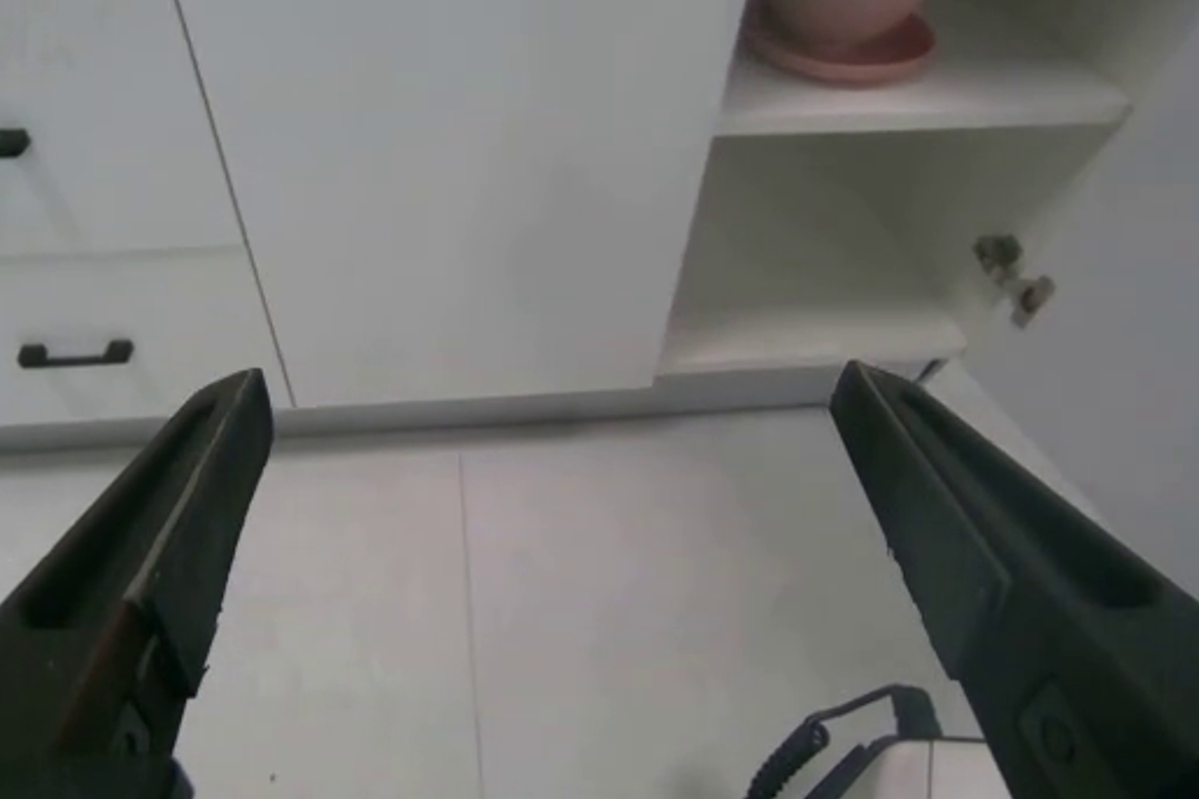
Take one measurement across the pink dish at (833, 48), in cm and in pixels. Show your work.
True span ≈ 15.8 cm
Endpoints: (750, 46), (931, 51)
Span in the image = √((931 − 750)² + (51 − 46)²) = 181 px
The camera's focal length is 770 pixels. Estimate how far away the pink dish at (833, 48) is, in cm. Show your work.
Depth = focal length × true span / span in the image = 770 × 15.8 / 181 = 67.2 cm
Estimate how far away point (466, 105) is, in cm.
57.9
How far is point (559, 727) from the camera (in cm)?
71.5
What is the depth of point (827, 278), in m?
0.94
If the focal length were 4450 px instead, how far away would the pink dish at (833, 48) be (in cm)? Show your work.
Depth = focal length × true span / span in the image = 4450 × 15.8 / 181 = 388.5 cm
